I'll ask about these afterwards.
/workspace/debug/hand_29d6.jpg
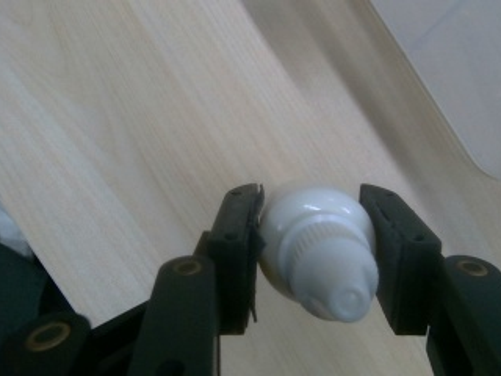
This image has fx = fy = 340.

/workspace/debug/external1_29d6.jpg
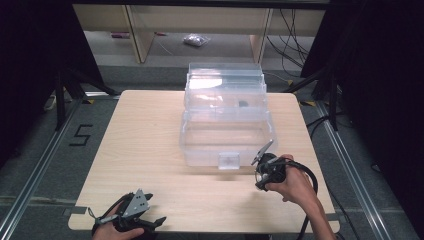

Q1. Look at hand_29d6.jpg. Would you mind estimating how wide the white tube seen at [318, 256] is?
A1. 28 millimeters

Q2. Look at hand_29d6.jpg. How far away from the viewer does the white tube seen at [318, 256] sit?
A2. 71 millimeters

